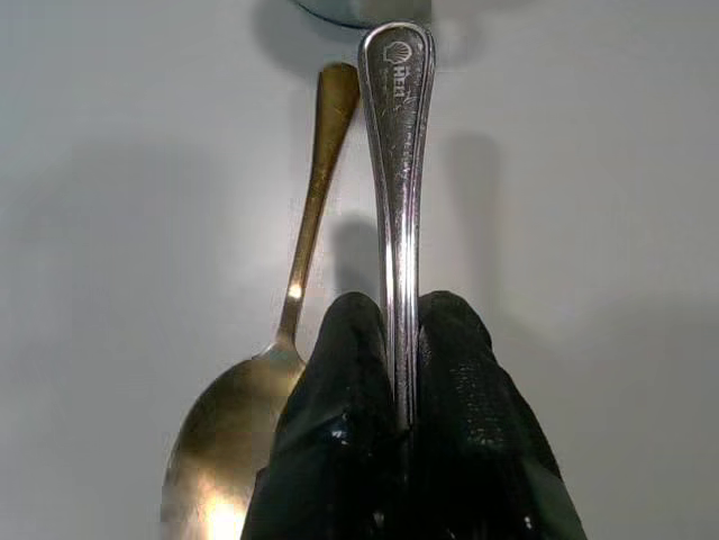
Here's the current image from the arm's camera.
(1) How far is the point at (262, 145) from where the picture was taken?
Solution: roughly 165mm
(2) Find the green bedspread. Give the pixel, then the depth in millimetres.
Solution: not in the image
